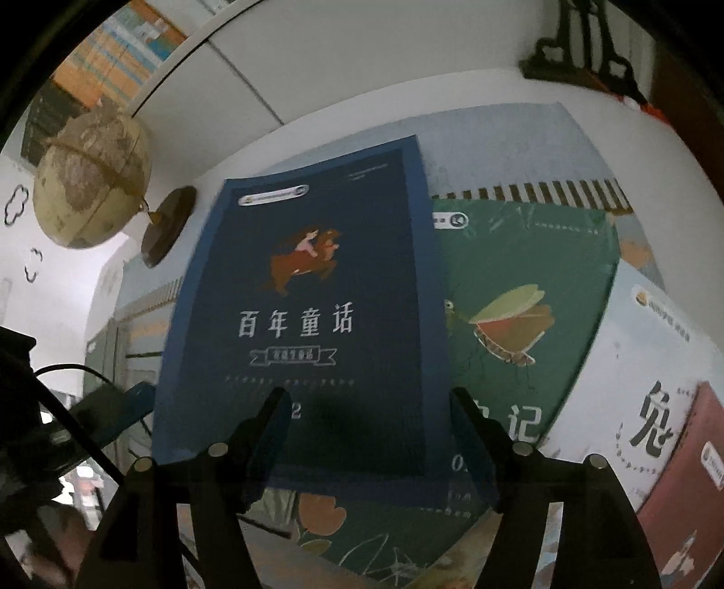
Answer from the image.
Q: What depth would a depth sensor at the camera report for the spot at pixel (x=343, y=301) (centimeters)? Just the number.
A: 14.4
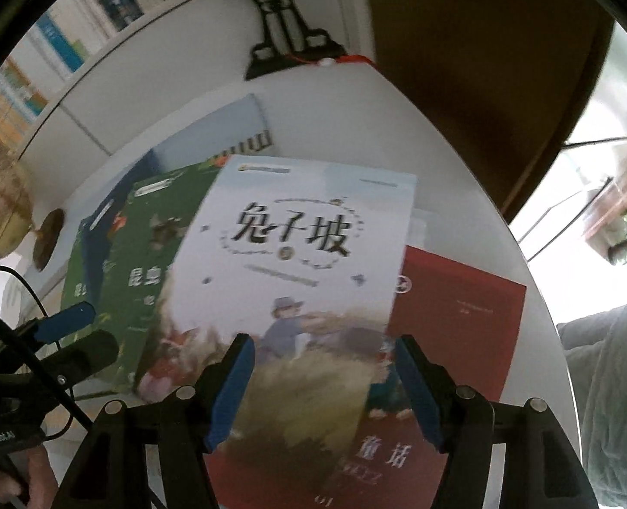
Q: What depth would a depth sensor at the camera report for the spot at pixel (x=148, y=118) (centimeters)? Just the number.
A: 35.6
